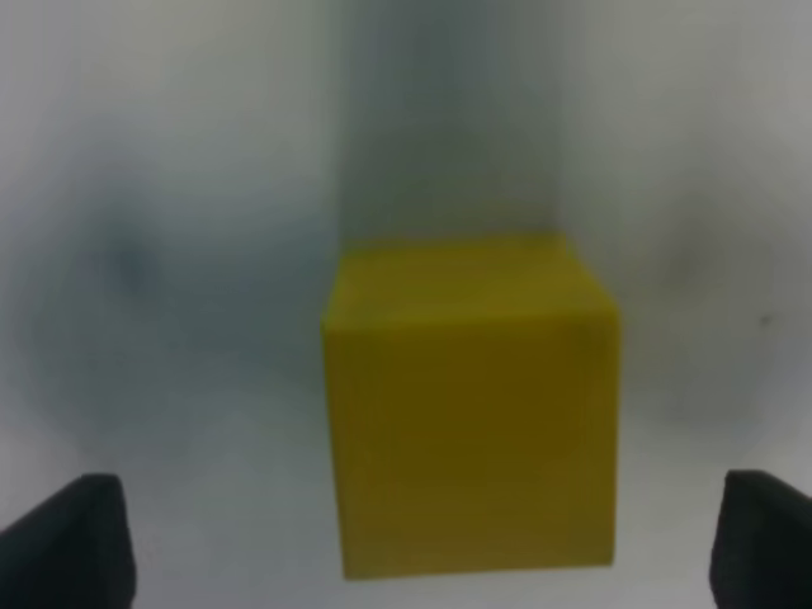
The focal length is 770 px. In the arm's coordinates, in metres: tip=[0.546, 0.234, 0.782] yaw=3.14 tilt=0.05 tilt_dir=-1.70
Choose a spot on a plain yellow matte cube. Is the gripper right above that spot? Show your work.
Plain yellow matte cube: pixel (470, 406)
Where the gripper would land: (434, 496)
Error right in the image ≈ 0.004 m
Error up in the image ≈ 0.021 m
Image right, in the arm's axes = (cos(yaw), sin(yaw)) = (cos(3.14), sin(3.14)) = (-1.000, 0.002)
Image up, in the arm's axes = (-sin(yaw), cos(yaw)) = (-0.002, -1.000)
Move = error right · image right + error up · image up = 0.004 · (-1.000, 0.002) + 0.021 · (-0.002, -1.000) = (-0.004, -0.021) m
Target = tip + move = (0.546, 0.234) + (-0.004, -0.021) = (0.542, 0.213) m
Distance to move = √((-0.004)² + (-0.021)²) = 0.021 m
Lined up (within 0.02 m)? 0.021 ≥ 0.02, so no
